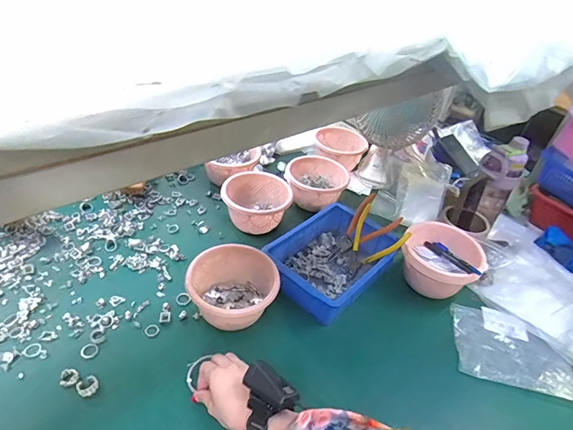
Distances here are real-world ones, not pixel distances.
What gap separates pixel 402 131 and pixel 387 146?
0.072 metres

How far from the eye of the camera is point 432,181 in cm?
102.5

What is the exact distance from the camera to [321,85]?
21.9 centimetres

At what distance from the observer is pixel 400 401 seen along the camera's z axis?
652 millimetres

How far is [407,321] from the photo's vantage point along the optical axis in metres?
0.738

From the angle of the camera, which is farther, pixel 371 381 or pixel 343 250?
pixel 343 250

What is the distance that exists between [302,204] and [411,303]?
349 millimetres

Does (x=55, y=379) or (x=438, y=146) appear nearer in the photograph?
(x=55, y=379)

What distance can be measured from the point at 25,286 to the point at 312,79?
0.687 meters

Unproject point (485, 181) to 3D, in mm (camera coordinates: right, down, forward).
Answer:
(441, -74, 860)

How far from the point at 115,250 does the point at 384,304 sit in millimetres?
541

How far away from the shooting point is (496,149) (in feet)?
2.712

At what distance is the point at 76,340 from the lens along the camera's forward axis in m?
0.612

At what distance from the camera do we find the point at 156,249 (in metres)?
0.788

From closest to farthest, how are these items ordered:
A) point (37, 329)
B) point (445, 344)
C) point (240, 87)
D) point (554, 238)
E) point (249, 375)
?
point (240, 87) < point (249, 375) < point (37, 329) < point (445, 344) < point (554, 238)

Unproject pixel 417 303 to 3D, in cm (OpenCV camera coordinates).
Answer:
(26.2, 17.8, 77.5)

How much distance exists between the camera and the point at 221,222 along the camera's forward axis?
0.877 metres

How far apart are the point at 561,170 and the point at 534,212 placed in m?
0.148

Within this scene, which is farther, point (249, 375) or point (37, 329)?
point (37, 329)

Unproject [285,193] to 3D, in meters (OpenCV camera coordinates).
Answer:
(-0.002, -0.050, 0.902)

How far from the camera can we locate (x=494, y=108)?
1.136 ft

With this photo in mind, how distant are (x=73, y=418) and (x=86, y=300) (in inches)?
8.03

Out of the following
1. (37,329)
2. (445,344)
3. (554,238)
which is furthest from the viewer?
(554,238)
